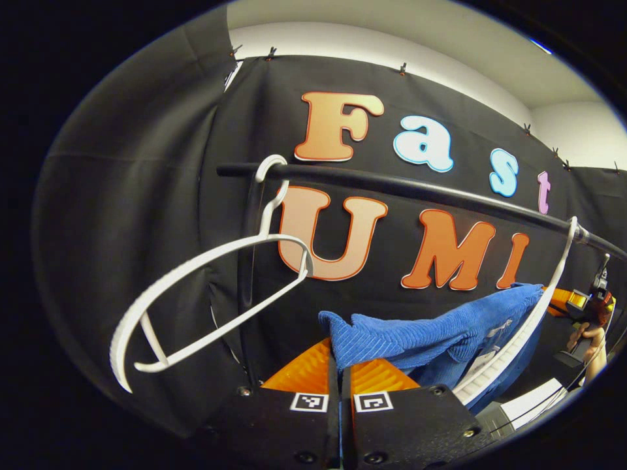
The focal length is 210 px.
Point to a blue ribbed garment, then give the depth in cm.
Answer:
[411,336], 11.4 cm

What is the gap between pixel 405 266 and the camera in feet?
1.968

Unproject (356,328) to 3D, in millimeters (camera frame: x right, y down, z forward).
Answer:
(27, 69, 121)

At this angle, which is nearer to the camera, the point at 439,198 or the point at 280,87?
the point at 439,198

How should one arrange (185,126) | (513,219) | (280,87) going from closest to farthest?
(513,219) → (185,126) → (280,87)

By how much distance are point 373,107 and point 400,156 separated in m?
0.220

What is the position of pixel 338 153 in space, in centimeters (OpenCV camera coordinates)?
(6.8, -27.5, 57.0)

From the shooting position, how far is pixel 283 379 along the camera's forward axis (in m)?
0.080

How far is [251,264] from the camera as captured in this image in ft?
0.667

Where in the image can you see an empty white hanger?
(198, 307)

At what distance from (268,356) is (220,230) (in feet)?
2.013

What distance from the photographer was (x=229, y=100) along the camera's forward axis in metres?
0.569

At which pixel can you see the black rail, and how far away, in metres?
(420, 189), 0.146 metres

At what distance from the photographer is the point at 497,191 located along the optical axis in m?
0.539

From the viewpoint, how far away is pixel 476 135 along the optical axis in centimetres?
52.7

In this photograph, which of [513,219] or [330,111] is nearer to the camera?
[513,219]

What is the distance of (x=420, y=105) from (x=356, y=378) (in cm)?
84.3

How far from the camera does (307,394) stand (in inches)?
2.50

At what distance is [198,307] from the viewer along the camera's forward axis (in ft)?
1.919

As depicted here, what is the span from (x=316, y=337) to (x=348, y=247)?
16.01 inches
